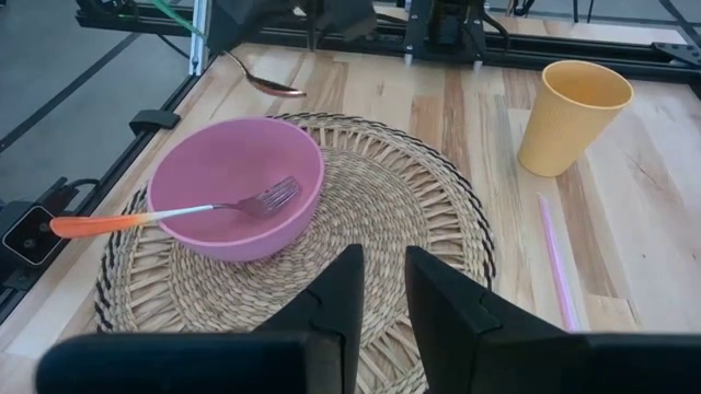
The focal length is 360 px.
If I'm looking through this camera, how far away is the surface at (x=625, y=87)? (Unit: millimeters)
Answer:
334 millimeters
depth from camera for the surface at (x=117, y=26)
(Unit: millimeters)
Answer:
629 millimeters
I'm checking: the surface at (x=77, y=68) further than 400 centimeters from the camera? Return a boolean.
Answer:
False
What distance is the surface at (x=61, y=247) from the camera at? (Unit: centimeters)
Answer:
34.2 centimeters
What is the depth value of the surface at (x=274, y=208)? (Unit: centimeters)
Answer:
34.9 centimeters
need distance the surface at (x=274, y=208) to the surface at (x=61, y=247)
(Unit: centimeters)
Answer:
20.9 centimeters
